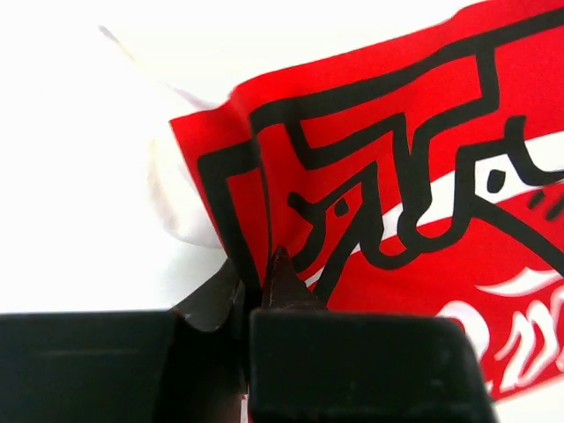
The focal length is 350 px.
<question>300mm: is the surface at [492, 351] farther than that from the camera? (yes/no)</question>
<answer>no</answer>
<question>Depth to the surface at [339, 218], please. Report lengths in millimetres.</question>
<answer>144mm</answer>
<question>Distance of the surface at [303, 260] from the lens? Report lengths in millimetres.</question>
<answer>145mm</answer>
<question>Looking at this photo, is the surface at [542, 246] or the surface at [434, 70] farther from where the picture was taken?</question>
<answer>the surface at [542, 246]</answer>
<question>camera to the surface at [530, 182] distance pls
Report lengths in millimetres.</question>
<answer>145mm</answer>
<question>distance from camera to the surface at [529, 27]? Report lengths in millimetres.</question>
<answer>135mm</answer>
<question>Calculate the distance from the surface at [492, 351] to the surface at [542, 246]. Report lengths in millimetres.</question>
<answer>56mm</answer>
